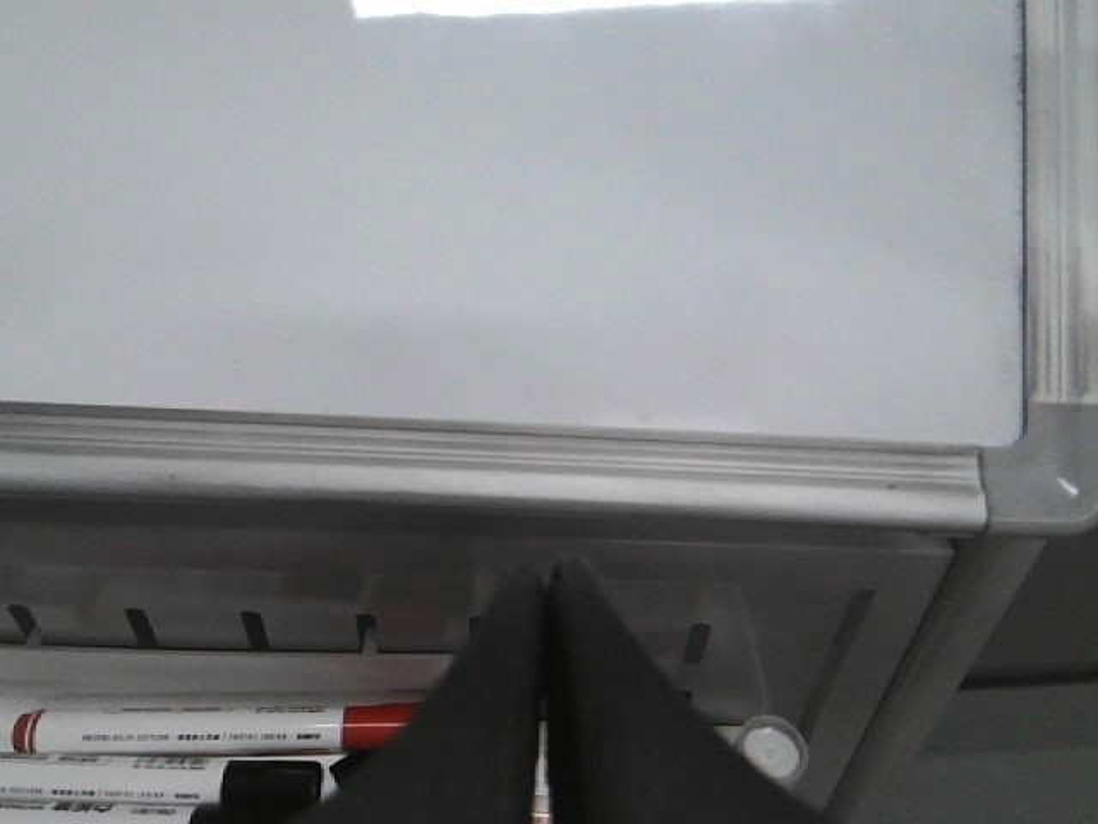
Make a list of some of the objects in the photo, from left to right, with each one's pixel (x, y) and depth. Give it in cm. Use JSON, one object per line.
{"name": "red whiteboard marker", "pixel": [235, 728], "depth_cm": 29.4}
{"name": "whiteboard", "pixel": [772, 218], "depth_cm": 20.0}

